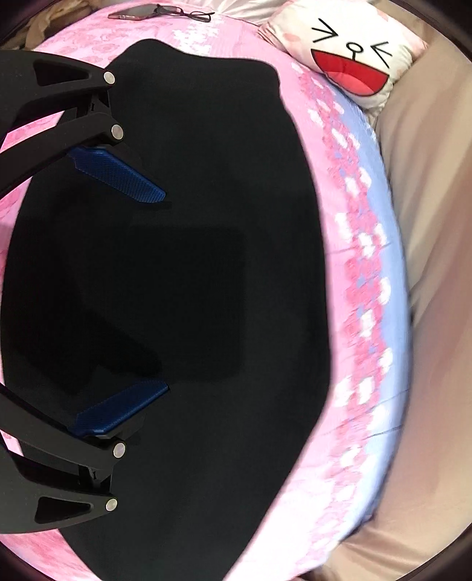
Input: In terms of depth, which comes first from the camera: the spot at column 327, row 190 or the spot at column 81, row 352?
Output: The spot at column 81, row 352 is closer to the camera.
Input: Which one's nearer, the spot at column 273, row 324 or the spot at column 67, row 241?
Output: The spot at column 67, row 241.
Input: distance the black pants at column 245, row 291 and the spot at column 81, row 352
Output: It comes to 10.2 centimeters.
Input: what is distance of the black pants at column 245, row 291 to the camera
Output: The black pants at column 245, row 291 sits about 13.4 centimeters away.
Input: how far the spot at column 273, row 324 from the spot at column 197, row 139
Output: Just about 13.7 centimeters.
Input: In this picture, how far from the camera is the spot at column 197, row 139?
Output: The spot at column 197, row 139 sits about 12.9 centimeters away.
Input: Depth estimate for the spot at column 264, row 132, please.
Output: I'd estimate 15.2 centimeters.
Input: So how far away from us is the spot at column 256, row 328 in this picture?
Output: Approximately 13.4 centimeters.
